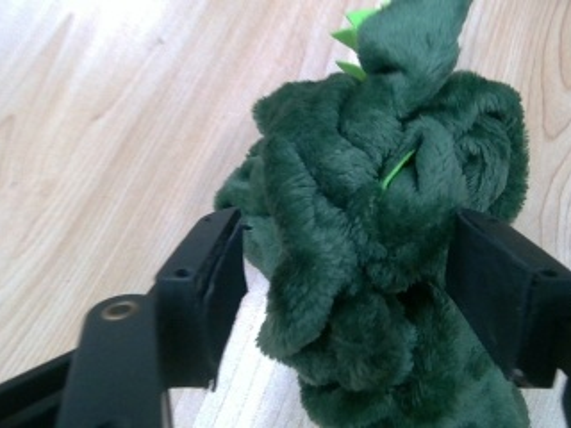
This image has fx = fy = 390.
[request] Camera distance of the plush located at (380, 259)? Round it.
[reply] 10 centimeters or so.
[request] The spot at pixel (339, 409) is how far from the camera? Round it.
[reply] Somewhere near 11 centimeters.
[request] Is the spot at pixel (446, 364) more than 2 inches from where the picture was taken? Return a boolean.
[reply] True
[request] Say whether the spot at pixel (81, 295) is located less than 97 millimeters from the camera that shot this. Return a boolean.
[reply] False
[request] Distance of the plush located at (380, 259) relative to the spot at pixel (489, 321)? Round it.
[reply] I'd say 3 centimeters.
